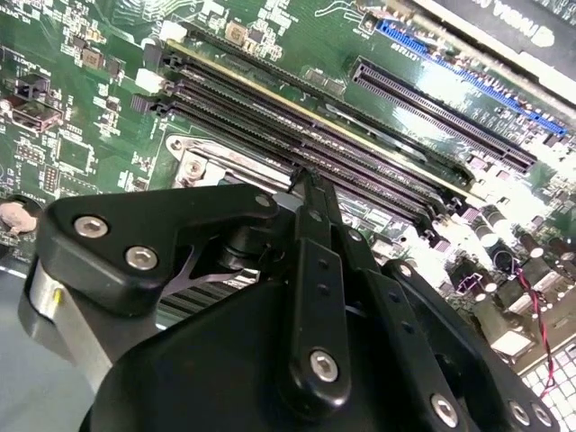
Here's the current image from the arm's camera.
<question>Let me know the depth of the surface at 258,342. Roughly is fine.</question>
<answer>Somewhere near 3 in.</answer>
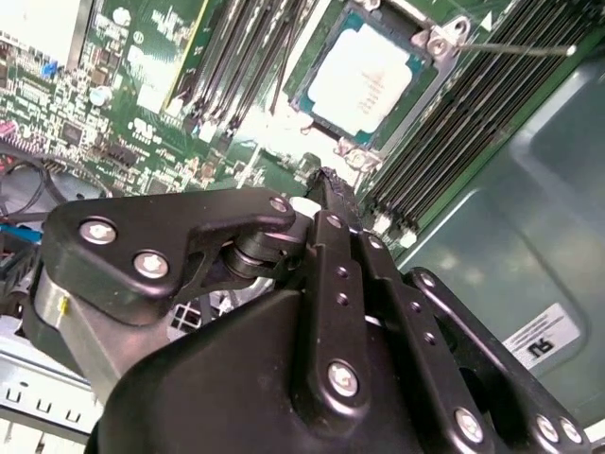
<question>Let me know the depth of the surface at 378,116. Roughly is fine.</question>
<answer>Somewhere near 8 in.</answer>
